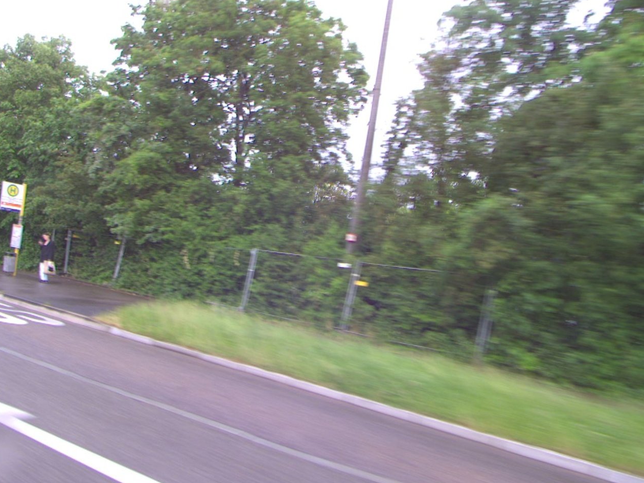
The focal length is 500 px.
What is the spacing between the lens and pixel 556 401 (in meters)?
6.71

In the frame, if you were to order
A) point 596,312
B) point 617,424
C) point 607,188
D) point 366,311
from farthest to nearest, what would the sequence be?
1. point 366,311
2. point 596,312
3. point 607,188
4. point 617,424

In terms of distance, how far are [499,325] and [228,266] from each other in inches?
338

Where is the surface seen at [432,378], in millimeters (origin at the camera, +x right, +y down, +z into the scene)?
(1544, 1859, 7088)

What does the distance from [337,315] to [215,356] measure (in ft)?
17.5

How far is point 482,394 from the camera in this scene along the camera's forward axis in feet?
21.8

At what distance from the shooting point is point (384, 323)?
12769 millimetres

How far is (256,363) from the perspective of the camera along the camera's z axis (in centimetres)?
809

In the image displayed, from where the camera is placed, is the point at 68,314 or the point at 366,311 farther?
the point at 366,311

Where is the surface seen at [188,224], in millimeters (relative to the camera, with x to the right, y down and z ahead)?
(-4317, -514, 16118)

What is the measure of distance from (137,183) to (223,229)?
11.0 feet

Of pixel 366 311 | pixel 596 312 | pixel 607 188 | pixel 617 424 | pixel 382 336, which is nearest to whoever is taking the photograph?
pixel 617 424

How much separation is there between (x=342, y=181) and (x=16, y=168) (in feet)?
50.5

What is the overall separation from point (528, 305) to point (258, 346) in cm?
567

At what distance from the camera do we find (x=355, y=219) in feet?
47.2

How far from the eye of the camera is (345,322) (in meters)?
12.7

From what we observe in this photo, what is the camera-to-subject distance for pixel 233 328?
9.49 m

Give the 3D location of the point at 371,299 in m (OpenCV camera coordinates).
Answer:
(1.27, 1.46, 13.23)

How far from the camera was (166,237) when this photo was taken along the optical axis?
1577 centimetres

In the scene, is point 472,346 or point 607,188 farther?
point 472,346

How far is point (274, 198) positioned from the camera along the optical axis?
1707cm

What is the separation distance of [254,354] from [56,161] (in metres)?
18.5

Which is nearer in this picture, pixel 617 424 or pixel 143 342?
pixel 617 424
